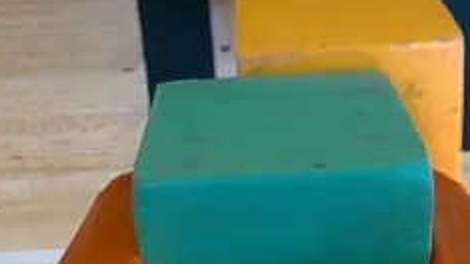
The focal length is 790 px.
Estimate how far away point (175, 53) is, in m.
0.223
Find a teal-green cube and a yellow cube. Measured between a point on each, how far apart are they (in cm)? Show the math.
Teal-green cube: pixel (281, 187), depth ≈ 10.6 cm
Yellow cube: pixel (387, 23), depth ≈ 14.9 cm
Offset in the image plane ≈ 3.7 cm
Depth offset = 14.9 − 10.6 = 4.3 cm
Distance = √(offset in the image plane² + depth offset²) = √(3.7² + 4.3²) = 5.7 cm
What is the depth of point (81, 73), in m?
0.226
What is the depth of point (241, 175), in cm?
10.7
